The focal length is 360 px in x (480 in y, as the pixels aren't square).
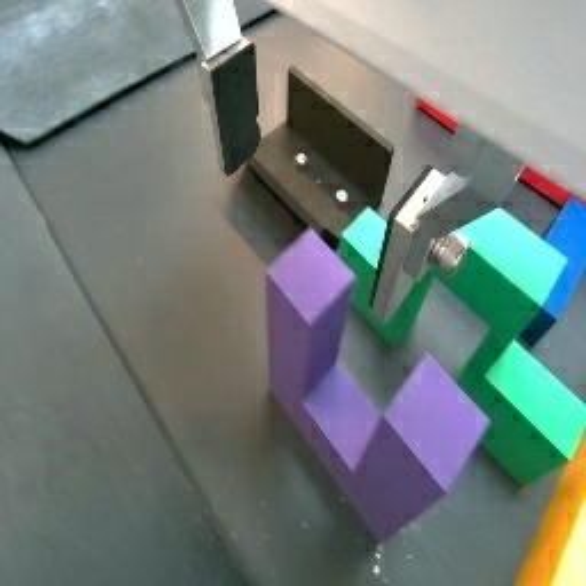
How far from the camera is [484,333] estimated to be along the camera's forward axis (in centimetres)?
27.0

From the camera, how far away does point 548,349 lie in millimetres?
264

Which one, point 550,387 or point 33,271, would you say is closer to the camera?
point 550,387

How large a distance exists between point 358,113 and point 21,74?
0.339m

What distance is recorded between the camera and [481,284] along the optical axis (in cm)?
18.0

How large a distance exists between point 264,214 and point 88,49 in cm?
24.1

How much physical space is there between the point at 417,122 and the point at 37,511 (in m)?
0.396

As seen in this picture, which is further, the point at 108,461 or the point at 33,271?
the point at 33,271

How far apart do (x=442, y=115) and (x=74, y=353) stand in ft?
1.228

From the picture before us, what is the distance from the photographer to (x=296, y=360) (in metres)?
0.185

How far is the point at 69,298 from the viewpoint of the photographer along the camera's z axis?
0.841ft

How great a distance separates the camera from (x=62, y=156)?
1.145 feet

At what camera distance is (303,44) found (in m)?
0.446

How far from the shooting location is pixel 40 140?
1.180ft

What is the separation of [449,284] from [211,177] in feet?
0.752

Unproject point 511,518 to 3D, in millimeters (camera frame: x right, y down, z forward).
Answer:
(136, 102, 214)

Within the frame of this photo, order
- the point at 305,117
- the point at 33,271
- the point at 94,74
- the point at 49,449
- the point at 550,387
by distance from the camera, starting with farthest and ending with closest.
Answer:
the point at 94,74 → the point at 305,117 → the point at 33,271 → the point at 550,387 → the point at 49,449

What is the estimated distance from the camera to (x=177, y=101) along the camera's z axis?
1.278 ft

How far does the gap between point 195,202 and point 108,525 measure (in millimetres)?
212

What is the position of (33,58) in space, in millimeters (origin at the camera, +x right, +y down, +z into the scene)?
(-251, -174, 350)

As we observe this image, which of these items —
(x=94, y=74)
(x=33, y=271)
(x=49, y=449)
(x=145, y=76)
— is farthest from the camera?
(x=145, y=76)

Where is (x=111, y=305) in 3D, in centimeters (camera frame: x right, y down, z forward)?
(-13.6, 0.7, 27.5)

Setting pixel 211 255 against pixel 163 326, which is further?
pixel 211 255
